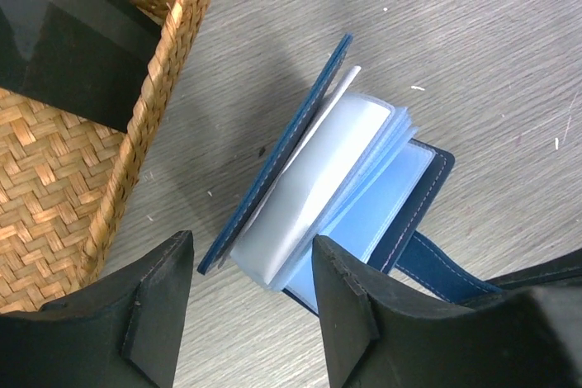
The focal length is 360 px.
Prompt: What lateral offset do the fingertips have to make up to be aligned with the woven tray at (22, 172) (centimetres)?
Response: Left by 11.1 cm.

Prompt: If the end effector travels 2 cm straight along where it's pointed, does it stop short of the woven tray?
Response: Yes.

